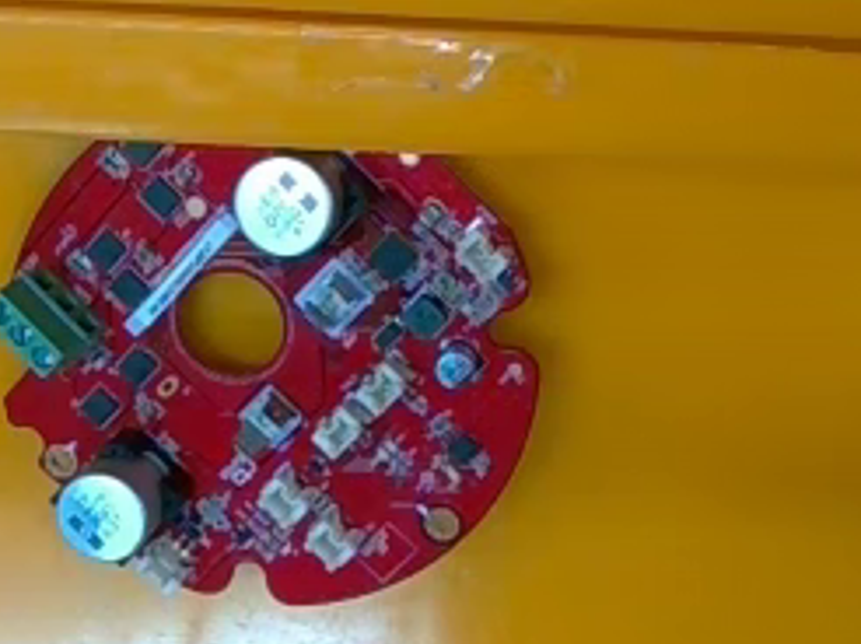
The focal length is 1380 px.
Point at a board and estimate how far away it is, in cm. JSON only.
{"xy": [274, 369], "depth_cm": 23.1}
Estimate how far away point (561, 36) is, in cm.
15.8
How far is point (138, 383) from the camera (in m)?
0.23
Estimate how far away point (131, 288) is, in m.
0.23
